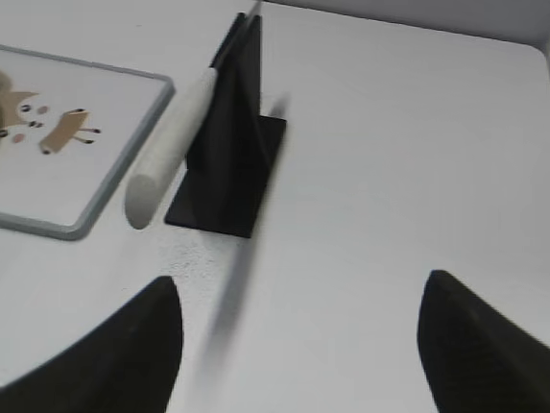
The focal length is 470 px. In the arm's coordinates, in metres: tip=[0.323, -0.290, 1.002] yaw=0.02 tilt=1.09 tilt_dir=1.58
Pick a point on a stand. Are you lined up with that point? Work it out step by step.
Stand: pixel (231, 154)
Going straight down, the gripper lands: below the picture
Gap right in the picture ~ -0.054 m
Gap up in the picture ~ 0.237 m
Picture right, in the arm's axes = (cos(yaw), sin(yaw)) = (cos(0.02), sin(0.02)) = (1.000, 0.020)
Picture up, in the arm's axes = (-sin(yaw), cos(yaw)) = (-0.020, 1.000)
Move = gap right * picture right + gap up * picture up = -0.054 * (1.000, 0.020) + 0.237 * (-0.020, 1.000) = (-0.059, 0.236) m
New position = tip + move = (0.323, -0.290) + (-0.059, 0.236) = (0.264, -0.054) m
Distance to move = sqrt((-0.059)**2 + 0.236**2) = 0.243 m
Lined up (within 0.02 m)? 0.243 >= 0.02, so no
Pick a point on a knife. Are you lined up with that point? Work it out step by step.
Knife: pixel (172, 143)
Going straight down, the gripper lands: below the picture
Gap right in the picture ~ -0.072 m
Gap up in the picture ~ 0.147 m
Picture right, in the arm's axes = (cos(yaw), sin(yaw)) = (cos(0.02), sin(0.02)) = (1.000, 0.020)
Picture up, in the arm's axes = (-sin(yaw), cos(yaw)) = (-0.020, 1.000)
Move = gap right * picture right + gap up * picture up = -0.072 * (1.000, 0.020) + 0.147 * (-0.020, 1.000) = (-0.075, 0.146) m
New position = tip + move = (0.323, -0.290) + (-0.075, 0.146) = (0.248, -0.144) m
Distance to move = sqrt((-0.075)**2 + 0.146**2) = 0.164 m
Lined up (within 0.02 m)? 0.164 >= 0.02, so no
